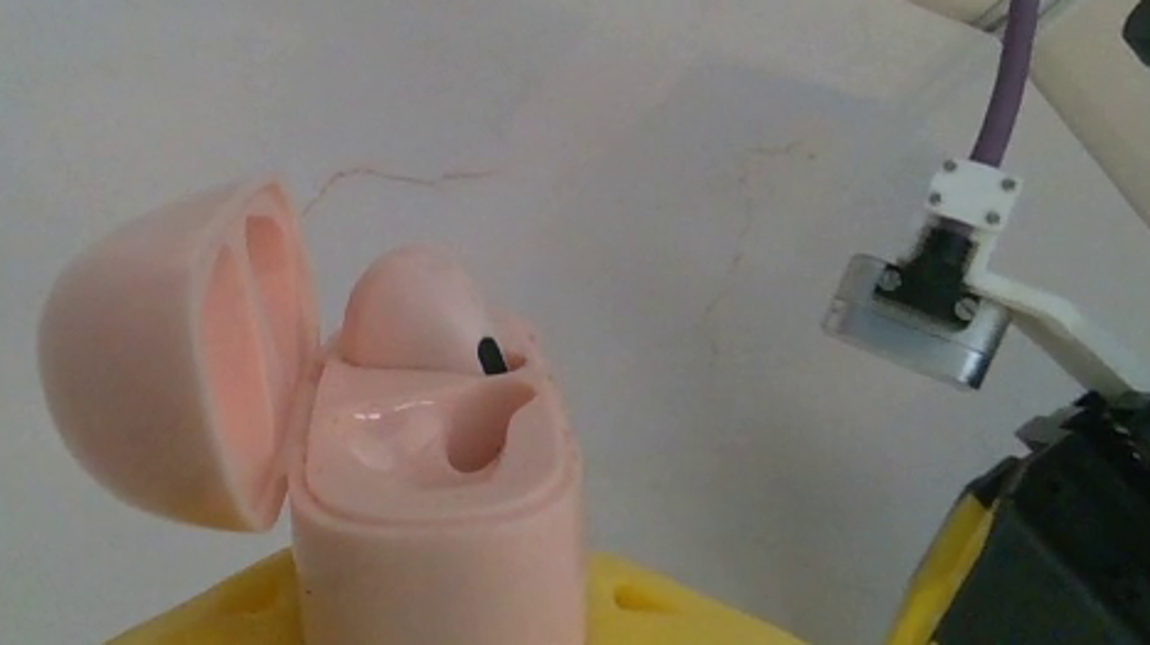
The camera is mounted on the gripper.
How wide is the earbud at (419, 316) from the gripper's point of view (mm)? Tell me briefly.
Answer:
roughly 12 millimetres
